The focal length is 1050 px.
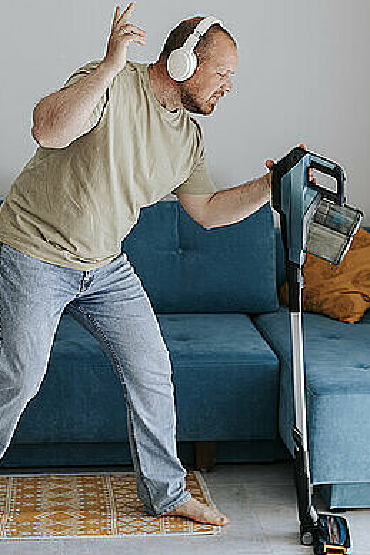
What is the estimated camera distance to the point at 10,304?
263cm

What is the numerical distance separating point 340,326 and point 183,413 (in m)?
0.71

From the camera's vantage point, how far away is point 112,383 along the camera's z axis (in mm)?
3115

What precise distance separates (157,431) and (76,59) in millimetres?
1747

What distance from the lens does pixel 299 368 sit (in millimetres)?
2738

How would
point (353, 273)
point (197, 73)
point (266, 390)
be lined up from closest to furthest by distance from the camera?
point (197, 73) < point (266, 390) < point (353, 273)

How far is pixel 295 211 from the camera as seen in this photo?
262cm

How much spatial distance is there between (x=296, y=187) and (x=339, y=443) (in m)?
0.72

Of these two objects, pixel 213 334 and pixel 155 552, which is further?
pixel 213 334

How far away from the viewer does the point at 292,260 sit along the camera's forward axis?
8.75ft

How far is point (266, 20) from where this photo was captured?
4089 mm

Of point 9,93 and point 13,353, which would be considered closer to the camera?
point 13,353

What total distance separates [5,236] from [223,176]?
5.41 ft

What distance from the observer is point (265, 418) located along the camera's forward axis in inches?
125

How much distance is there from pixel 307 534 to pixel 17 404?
0.82m

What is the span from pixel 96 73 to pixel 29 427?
48.6 inches

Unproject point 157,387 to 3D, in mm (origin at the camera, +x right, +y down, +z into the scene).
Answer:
(-73, 295, 2822)

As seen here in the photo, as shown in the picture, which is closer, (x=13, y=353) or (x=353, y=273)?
(x=13, y=353)

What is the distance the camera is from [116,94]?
98.8 inches

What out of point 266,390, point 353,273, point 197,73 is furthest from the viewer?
point 353,273

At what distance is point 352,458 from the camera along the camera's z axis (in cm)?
285

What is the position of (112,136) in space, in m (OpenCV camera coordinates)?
(-0.17, -0.34, 2.51)

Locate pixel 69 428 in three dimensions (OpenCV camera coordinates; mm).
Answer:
(-344, 450, 3116)
